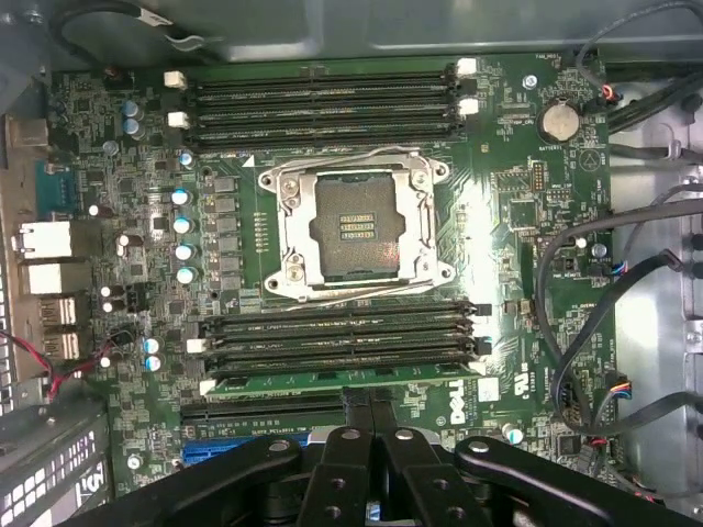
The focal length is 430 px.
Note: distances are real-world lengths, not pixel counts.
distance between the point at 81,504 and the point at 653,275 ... 0.338 metres
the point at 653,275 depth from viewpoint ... 0.259 metres
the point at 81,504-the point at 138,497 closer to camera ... The point at 138,497
